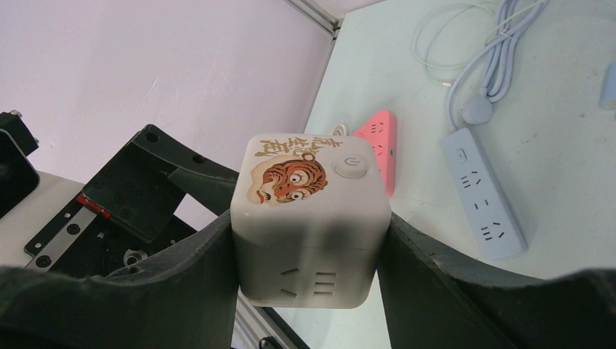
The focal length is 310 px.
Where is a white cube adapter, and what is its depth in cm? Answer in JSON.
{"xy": [311, 209], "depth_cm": 10.4}
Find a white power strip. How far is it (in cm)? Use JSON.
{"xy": [495, 228], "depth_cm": 35.9}
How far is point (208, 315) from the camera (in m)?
0.09
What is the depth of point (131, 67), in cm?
60.1
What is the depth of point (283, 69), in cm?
78.5
